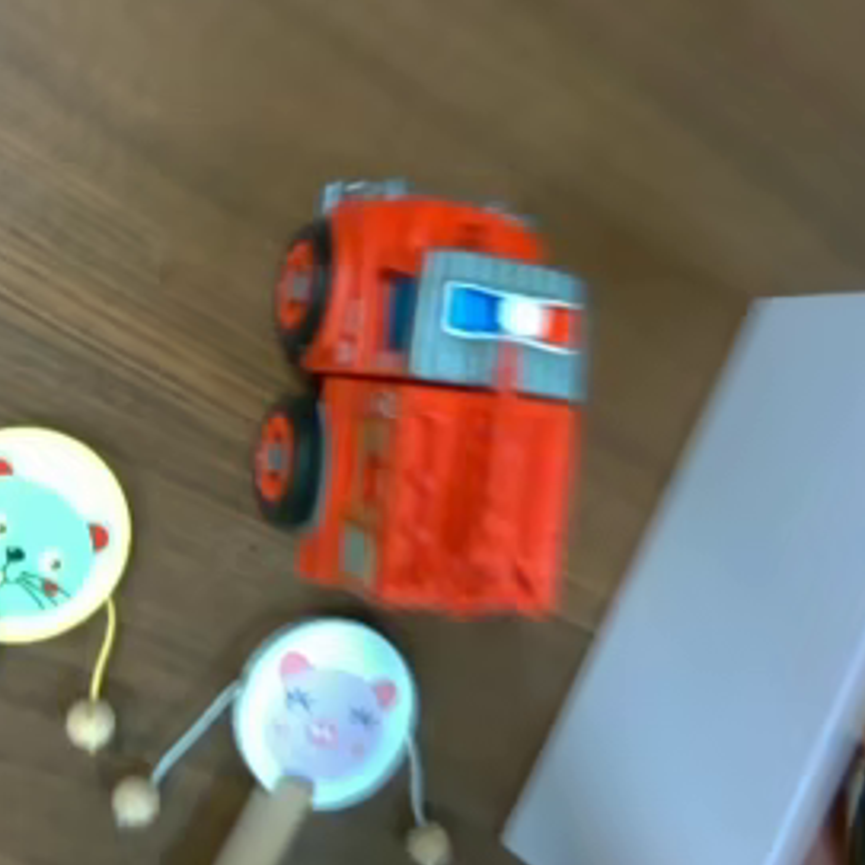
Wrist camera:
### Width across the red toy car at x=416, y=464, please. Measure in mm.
59 mm

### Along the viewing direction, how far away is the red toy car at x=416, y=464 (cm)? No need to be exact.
22 cm

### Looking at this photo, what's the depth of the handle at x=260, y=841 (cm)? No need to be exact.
26 cm

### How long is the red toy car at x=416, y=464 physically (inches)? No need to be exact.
4 in

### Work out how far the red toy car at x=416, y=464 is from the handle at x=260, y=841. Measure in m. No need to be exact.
0.12 m

